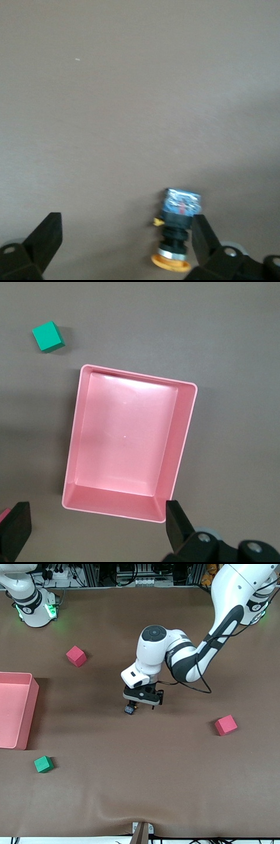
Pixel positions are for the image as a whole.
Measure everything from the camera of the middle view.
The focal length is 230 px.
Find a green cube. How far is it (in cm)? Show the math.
Position in the image: (47, 336)
Edges: (36, 342), (59, 332)
Size in pixels = sqrt((59 - 36)^2 + (342 - 332)^2) = 25 px
Real size: about 5.6 cm
Distance = focal length * real size / size in pixels = 230 * 5.6 / 25 = 51.5 cm
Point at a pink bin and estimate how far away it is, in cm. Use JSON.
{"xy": [127, 437], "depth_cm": 58.7}
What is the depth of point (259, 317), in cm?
53.4
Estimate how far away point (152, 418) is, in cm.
57.7
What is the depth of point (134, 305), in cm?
52.9
